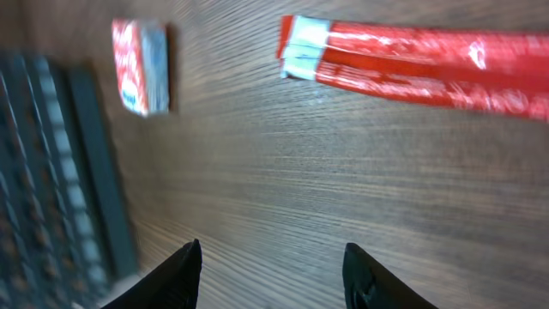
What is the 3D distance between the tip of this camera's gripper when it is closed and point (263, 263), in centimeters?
11.8

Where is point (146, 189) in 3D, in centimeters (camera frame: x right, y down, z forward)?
(-14.7, 4.1, 32.4)

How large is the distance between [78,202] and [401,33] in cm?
40.0

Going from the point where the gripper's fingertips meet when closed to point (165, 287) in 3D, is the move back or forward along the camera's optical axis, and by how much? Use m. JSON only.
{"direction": "back", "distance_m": 0.029}

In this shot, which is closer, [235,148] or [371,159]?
[371,159]

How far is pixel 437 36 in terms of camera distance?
10.0 centimetres

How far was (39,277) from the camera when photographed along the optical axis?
12.56 inches

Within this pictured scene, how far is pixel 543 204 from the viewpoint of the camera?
9.5cm

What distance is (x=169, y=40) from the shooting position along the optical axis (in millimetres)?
235

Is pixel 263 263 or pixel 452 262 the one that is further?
pixel 263 263

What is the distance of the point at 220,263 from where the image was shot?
244 mm

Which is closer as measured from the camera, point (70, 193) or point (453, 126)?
point (453, 126)

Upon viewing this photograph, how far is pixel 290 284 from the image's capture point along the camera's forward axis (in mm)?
188

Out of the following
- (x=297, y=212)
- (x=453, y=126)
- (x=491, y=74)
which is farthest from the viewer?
(x=297, y=212)

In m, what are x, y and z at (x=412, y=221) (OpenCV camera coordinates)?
(0.064, 0.031, 0.126)

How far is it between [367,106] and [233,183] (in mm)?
117

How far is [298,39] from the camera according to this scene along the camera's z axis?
14.0 centimetres

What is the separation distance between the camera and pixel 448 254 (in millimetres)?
119

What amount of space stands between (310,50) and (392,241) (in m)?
0.101

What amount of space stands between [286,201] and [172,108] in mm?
142

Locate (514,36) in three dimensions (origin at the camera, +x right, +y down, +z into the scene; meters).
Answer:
(0.077, -0.037, 0.087)

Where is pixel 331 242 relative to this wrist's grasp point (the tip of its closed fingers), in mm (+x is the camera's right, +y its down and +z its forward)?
(34, 16, 64)

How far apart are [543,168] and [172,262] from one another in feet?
0.404

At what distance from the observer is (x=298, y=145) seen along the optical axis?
0.162m

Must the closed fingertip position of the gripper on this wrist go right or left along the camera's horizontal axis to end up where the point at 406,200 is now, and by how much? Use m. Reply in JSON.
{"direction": "right", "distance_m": 0.062}

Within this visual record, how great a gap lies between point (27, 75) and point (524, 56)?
1.461ft

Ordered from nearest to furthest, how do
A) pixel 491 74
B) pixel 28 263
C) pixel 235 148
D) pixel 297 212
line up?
pixel 491 74, pixel 297 212, pixel 235 148, pixel 28 263
